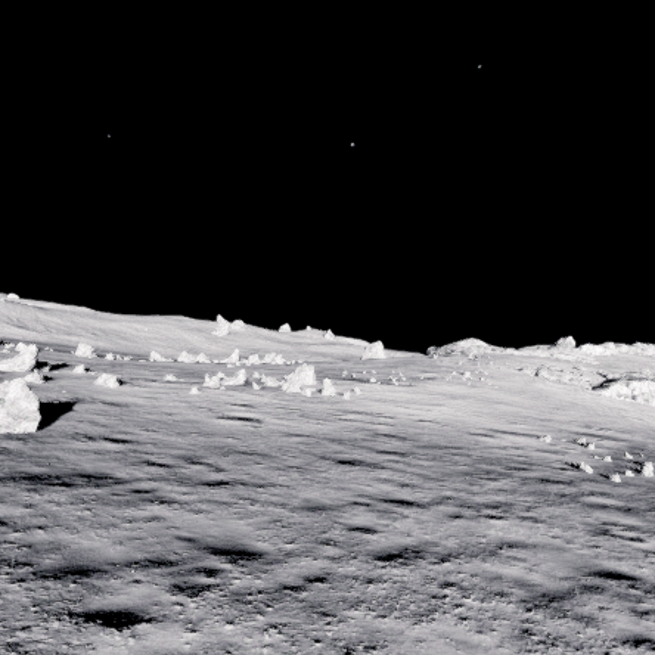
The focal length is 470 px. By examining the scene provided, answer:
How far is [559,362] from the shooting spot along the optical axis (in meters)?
53.4

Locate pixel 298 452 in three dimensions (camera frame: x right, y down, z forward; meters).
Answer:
(-0.72, 3.52, 13.27)

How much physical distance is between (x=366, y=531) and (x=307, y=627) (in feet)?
9.97

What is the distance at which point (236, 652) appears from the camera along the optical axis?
444 cm

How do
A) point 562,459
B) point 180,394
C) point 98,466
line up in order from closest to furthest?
point 98,466
point 562,459
point 180,394

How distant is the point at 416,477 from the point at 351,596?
6562 mm

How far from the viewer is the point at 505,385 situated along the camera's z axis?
38190 mm

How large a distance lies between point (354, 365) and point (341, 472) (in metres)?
32.2

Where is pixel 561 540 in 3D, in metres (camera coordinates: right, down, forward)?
(4.33, 3.96, 8.34)

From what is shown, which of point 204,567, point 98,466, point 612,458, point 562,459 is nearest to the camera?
point 204,567

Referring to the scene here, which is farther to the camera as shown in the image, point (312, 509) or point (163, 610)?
point (312, 509)

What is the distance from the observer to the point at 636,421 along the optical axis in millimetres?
32214

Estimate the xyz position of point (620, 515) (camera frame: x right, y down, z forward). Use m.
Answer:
(6.78, 4.39, 10.32)

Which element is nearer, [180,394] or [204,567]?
[204,567]

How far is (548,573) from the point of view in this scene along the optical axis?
6866 mm

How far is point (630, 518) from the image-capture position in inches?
400

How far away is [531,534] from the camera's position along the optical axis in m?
8.49

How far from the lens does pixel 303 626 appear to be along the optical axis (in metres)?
4.96

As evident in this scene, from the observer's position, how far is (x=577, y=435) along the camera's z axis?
21764mm

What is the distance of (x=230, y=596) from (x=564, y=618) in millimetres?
4021

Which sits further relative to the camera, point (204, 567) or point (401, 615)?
point (204, 567)

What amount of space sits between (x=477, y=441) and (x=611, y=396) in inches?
1210

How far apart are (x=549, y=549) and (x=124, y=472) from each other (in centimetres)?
808
